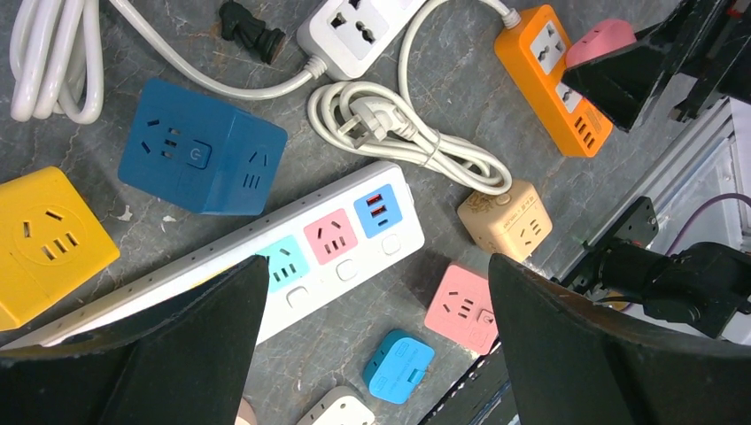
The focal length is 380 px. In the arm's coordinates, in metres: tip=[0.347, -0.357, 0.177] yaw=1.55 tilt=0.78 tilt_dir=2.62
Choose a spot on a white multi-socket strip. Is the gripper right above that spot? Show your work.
White multi-socket strip: at (407, 230)
Spot straight below the gripper: (286, 197)
Offset right in the picture ≈ 0.091 m
Offset up in the picture ≈ -0.031 m
Picture right, in the arm's axes = (cos(yaw), sin(yaw)) = (cos(1.55), sin(1.55)) = (0.021, 1.000)
Picture up, in the arm's axes = (-sin(yaw), cos(yaw)) = (-1.000, 0.021)
Move = offset right × picture right + offset up × picture up = 0.091 × (0.021, 1.000) + (-0.031) × (-1.000, 0.021) = (0.033, 0.090) m
New position = tip + move = (0.347, -0.357) + (0.033, 0.090) = (0.380, -0.267) m
Length of the move = √(0.033² + 0.090²) = 0.096 m
Lined up (within 0.02 m)? 0.096 ≥ 0.02, so no
